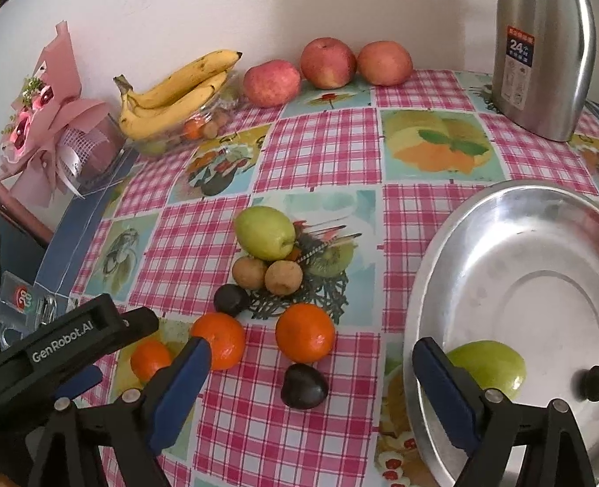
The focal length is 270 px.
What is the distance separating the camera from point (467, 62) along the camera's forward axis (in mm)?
282

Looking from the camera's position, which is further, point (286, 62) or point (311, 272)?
point (286, 62)

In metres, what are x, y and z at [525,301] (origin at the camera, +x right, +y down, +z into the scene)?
(0.156, 0.036, 0.135)

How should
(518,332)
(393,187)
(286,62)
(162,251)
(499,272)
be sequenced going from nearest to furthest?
(518,332)
(499,272)
(393,187)
(162,251)
(286,62)

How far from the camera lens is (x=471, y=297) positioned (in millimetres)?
149

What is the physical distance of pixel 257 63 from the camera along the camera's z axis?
36.2 centimetres

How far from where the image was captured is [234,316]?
19.0 cm

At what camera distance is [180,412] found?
0.240 feet

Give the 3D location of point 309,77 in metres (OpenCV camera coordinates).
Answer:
(0.011, -0.232, 0.324)

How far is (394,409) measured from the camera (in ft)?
0.432

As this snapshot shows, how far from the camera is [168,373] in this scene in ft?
0.255

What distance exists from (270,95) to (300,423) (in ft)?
1.179

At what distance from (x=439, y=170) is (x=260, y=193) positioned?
6.55 inches

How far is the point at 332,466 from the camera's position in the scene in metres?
0.121

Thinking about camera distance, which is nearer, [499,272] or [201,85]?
[499,272]

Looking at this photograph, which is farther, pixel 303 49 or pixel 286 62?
pixel 303 49

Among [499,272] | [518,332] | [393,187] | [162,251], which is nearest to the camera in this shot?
[518,332]

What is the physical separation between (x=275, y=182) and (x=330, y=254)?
10.0cm

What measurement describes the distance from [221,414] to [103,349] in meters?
0.102

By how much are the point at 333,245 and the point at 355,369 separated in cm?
9.2

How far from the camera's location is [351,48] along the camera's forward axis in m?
0.319

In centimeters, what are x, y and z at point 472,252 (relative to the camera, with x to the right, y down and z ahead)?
(11.7, 0.4, 15.7)

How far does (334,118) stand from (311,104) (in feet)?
0.192
